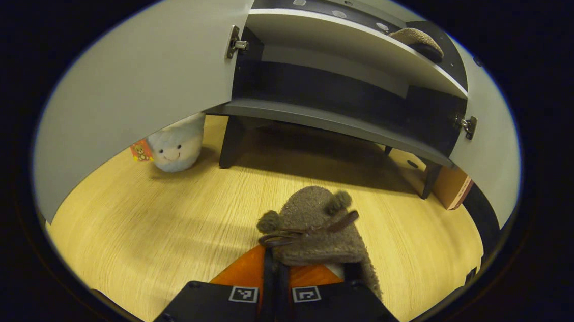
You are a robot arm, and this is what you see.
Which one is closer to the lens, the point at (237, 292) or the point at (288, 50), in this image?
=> point at (237, 292)
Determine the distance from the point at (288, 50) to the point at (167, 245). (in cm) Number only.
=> 58.3
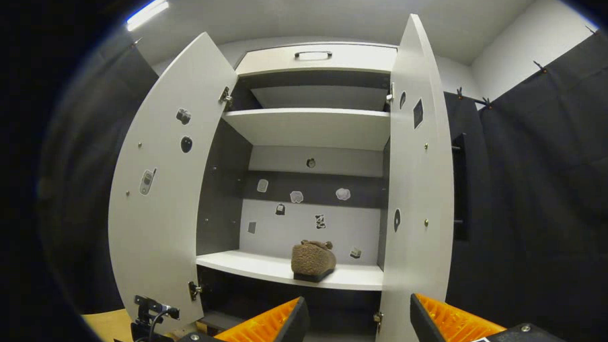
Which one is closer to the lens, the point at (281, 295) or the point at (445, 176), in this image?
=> point at (445, 176)
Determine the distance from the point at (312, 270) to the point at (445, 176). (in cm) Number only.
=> 33.8
